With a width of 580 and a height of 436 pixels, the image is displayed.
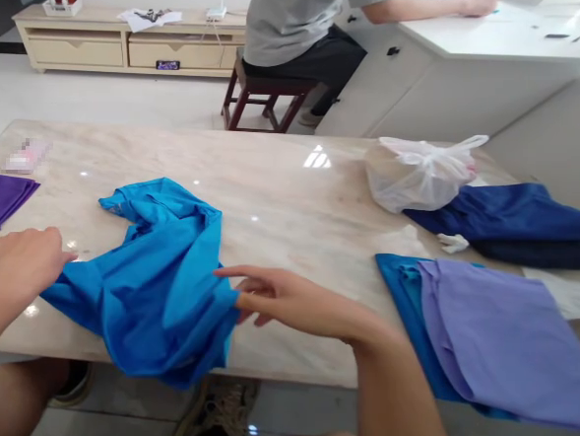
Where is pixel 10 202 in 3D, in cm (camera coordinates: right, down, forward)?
(-54.3, -1.9, 47.6)

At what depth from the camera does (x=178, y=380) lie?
0.430m

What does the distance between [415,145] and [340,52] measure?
675 mm

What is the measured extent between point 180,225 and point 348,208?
0.397 metres

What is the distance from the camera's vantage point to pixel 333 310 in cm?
35.3

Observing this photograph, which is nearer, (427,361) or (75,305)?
(75,305)

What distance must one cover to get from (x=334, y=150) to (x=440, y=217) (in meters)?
0.300

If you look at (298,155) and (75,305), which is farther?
(298,155)

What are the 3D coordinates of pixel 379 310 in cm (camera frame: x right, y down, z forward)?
(12.1, 18.7, 65.1)

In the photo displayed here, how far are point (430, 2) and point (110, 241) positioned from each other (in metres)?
1.185

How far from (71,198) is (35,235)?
0.310 m

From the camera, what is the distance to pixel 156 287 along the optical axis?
49.9cm

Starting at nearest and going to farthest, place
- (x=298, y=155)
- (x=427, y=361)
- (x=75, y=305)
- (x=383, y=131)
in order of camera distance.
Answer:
(x=75, y=305) → (x=427, y=361) → (x=298, y=155) → (x=383, y=131)

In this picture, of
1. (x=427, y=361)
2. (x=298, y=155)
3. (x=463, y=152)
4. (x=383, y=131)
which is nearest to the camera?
(x=427, y=361)

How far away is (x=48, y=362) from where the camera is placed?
20.05 inches

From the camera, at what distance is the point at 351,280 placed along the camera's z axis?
0.664 meters

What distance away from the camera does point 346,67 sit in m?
1.226

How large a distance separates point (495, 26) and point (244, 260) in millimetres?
1201

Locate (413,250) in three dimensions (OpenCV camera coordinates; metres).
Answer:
(0.212, 0.071, 0.778)

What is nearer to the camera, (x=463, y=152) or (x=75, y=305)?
(x=75, y=305)

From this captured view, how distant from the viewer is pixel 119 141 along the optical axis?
0.702m

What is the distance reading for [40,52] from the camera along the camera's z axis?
126.4 cm

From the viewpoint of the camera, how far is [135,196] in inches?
23.36
